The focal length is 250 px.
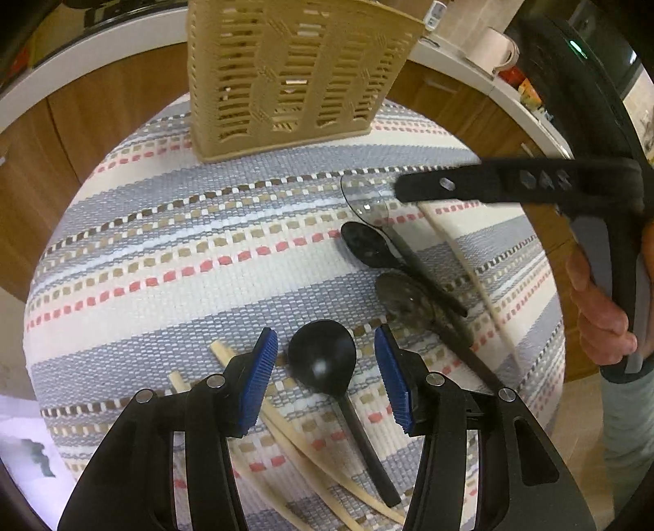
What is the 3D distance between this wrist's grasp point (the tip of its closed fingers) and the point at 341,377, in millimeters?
23

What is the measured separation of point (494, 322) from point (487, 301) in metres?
0.021

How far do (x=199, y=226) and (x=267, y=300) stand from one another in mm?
71

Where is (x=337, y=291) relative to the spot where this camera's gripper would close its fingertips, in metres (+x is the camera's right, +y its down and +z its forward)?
(0.007, -0.022, 0.033)

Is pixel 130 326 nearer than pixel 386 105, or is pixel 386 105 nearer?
pixel 130 326

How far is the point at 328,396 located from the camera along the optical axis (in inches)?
5.31

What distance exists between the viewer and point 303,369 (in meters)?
0.122

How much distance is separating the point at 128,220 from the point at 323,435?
19.7 cm

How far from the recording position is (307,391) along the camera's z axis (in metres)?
0.133

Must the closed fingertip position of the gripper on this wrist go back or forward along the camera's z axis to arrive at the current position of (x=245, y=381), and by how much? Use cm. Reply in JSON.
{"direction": "back", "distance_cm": 5.0}

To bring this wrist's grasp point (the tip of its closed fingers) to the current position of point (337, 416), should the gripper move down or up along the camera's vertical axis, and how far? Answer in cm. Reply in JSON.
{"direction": "down", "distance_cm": 5.1}

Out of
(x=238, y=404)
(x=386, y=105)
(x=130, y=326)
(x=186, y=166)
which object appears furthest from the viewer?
(x=386, y=105)

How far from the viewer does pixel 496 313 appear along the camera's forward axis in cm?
19.6

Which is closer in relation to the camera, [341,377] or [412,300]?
[341,377]

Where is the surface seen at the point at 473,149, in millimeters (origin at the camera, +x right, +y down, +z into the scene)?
(517, -429, 702)

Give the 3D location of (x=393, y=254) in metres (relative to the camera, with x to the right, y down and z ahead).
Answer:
(0.049, -0.012, 0.184)

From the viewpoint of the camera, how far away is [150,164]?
16.2 cm

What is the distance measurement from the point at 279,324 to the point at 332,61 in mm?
189

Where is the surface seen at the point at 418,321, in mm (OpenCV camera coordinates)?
(66, 36, 170)

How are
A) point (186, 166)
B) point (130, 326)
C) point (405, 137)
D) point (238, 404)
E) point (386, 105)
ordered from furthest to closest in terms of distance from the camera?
point (386, 105) → point (405, 137) → point (186, 166) → point (130, 326) → point (238, 404)

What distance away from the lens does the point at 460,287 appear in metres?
0.194

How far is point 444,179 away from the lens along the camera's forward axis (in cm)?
12.0

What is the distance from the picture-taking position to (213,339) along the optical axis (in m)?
0.130

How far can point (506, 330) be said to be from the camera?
0.192 meters

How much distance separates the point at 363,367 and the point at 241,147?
19.1cm

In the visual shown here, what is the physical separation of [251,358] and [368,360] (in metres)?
0.082

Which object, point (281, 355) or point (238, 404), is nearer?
point (238, 404)
